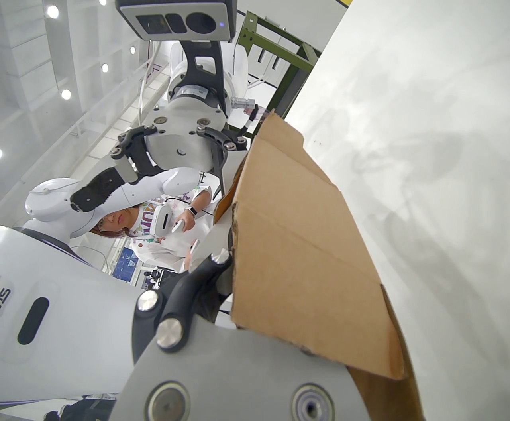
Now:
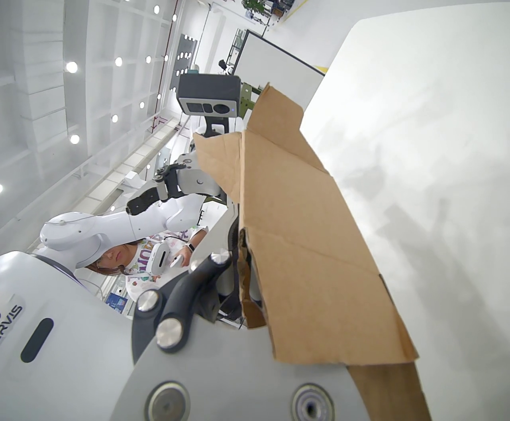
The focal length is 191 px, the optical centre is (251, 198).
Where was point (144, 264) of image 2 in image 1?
[148, 226]
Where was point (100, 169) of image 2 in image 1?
[96, 125]
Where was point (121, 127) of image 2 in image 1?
[113, 78]
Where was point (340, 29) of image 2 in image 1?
out of view
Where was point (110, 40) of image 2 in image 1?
out of view
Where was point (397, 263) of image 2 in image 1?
[452, 257]
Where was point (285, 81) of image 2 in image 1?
[297, 11]
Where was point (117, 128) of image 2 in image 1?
[109, 79]
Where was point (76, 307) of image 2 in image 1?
[72, 282]
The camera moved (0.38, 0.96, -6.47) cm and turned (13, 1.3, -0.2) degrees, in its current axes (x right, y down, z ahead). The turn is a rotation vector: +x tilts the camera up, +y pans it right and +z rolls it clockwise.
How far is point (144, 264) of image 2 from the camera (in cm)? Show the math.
In image 1: (148, 226)
Lens distortion: small
Without the rotation = (148, 226) rotated by (-13, -1.3, 0.2) degrees = (135, 273)
Disparity in x = 135 - 144 = -9 px, too small to triangulate
Estimated depth ~ 86.4 cm
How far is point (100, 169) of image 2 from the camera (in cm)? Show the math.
In image 1: (96, 125)
Lens distortion: too large to triangulate
Estimated depth ~ 479.4 cm
